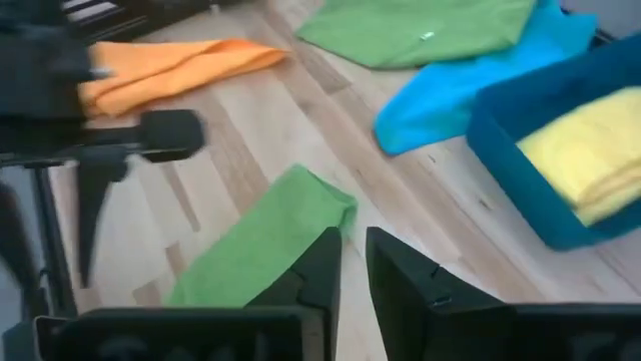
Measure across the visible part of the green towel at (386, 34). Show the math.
Physical span ≈ 32.4 cm
Endpoints: (296, 34), (520, 34)
Apparent span = 520 − 296 = 224 px
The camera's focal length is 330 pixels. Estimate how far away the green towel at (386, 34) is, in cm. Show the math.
Distance from the camera = focal length × physical span / apparent span = 330 × 32.4 / 224 = 47.7 cm
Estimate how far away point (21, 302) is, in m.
0.291
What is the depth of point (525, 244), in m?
0.336
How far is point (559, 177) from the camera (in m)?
0.334
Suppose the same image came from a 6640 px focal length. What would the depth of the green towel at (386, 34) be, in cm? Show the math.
Distance from the camera = focal length × physical span / apparent span = 6640 × 32.4 / 224 = 960.4 cm
